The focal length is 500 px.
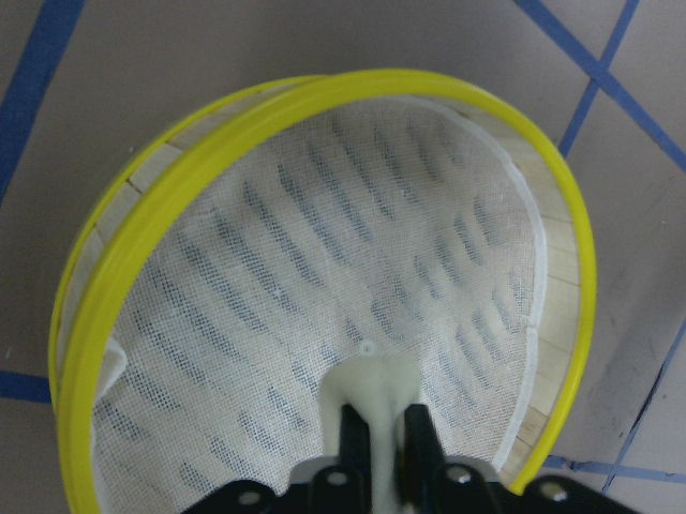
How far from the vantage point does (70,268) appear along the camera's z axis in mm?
167

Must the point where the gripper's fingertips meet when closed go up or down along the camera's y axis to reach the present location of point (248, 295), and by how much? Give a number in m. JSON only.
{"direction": "up", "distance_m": 0.044}

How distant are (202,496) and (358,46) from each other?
0.630 ft

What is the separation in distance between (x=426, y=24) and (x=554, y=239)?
0.12 m

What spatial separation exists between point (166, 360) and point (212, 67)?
0.349 feet

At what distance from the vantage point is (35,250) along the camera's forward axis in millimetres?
168

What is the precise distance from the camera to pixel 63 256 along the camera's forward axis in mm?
173

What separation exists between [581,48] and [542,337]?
0.16 meters

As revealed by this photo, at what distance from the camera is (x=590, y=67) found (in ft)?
0.91

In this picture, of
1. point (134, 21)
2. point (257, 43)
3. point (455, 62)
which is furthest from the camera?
point (455, 62)

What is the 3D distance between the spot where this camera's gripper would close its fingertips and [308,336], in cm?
5.8

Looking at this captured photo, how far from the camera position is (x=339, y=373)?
16.0 cm

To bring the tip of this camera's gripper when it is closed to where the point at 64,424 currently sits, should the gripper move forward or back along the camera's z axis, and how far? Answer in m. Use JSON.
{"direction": "back", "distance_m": 0.028}

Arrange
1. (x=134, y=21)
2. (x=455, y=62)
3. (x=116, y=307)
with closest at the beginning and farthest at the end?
1. (x=116, y=307)
2. (x=134, y=21)
3. (x=455, y=62)

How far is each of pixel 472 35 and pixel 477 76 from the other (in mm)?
19

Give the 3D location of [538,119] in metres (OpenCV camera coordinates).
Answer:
(0.103, -0.074, 0.268)

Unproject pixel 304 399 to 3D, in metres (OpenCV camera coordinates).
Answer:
(-0.018, 0.061, 0.211)

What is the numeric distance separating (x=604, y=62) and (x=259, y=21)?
204 mm

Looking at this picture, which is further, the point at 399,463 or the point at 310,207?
the point at 310,207

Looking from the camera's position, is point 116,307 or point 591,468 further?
point 591,468

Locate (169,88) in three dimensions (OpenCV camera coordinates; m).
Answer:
(-0.063, -0.059, 0.175)

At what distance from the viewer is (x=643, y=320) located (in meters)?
0.38

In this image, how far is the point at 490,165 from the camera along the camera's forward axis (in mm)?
212

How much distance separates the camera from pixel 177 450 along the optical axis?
186 millimetres

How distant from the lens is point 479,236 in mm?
230

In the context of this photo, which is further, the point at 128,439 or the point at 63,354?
the point at 128,439

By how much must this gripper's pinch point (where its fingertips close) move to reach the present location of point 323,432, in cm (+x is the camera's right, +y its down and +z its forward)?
(-2.0, 0.0, 0.3)
